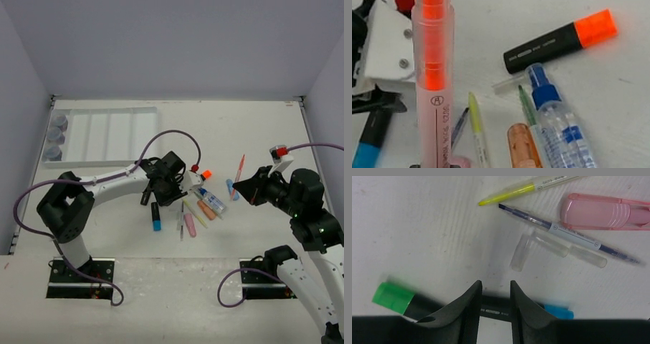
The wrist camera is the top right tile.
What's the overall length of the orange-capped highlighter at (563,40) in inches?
4.1
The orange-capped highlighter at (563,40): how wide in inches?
1.0
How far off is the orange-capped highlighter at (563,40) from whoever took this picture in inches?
15.2
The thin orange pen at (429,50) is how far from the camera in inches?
4.1
